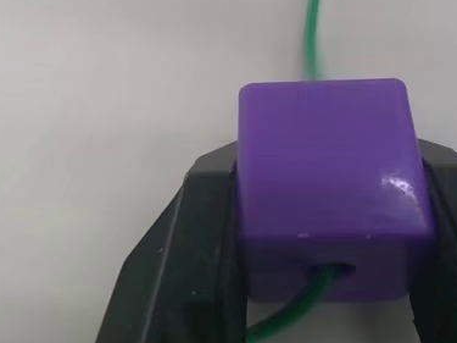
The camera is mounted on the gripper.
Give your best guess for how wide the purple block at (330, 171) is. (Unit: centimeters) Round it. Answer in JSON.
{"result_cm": 3}
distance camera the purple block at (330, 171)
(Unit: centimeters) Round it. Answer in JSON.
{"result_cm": 7}
